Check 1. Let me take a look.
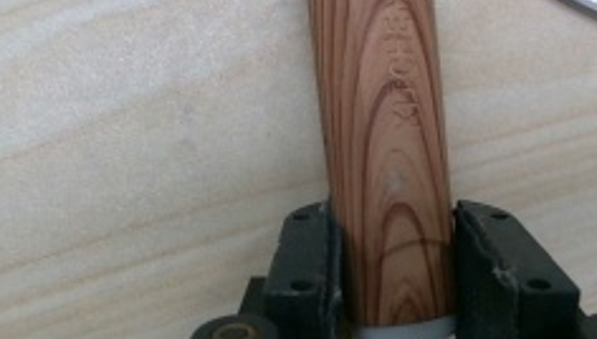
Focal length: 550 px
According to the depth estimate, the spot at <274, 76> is 4.5 inches from the camera.
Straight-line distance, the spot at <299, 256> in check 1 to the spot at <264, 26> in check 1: 2.1 inches.
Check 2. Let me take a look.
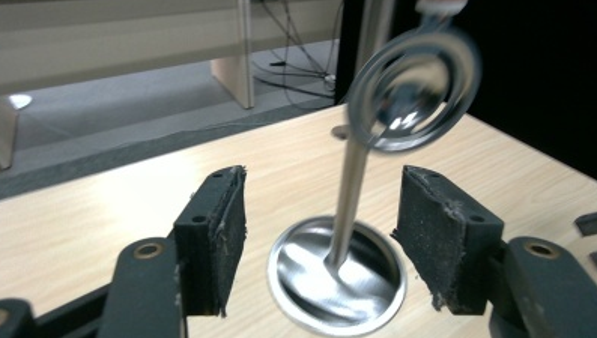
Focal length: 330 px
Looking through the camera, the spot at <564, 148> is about 36.7 inches away.
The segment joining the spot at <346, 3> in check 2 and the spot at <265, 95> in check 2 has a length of 40.0 inches.
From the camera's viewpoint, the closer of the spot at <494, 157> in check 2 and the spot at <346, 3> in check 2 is the spot at <494, 157> in check 2.
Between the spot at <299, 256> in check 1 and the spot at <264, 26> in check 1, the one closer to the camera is the spot at <299, 256> in check 1.
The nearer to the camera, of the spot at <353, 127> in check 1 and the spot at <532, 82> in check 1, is the spot at <353, 127> in check 1.
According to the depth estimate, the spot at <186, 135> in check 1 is 4.5 inches from the camera.
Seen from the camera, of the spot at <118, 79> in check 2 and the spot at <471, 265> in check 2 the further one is the spot at <118, 79> in check 2.
